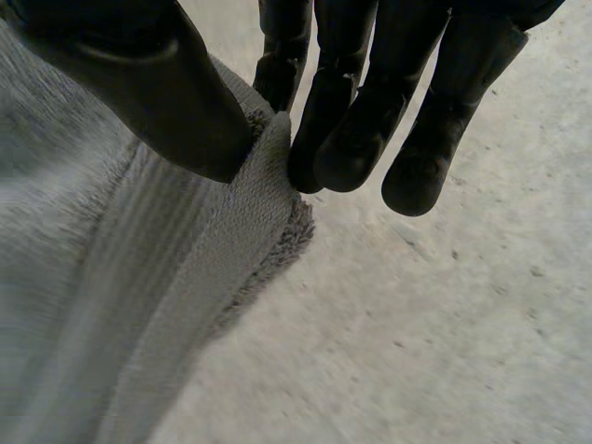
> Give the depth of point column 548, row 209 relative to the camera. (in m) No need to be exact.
I'd estimate 0.53 m.
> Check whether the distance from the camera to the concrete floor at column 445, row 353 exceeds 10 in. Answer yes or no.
yes
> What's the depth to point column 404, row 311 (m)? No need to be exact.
Roughly 0.52 m from the viewpoint.
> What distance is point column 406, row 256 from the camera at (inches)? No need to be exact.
The depth is 21 in.
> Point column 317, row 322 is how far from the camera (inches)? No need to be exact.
21 in, roughly.
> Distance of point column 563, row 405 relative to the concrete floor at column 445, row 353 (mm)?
They're about 151 mm apart.
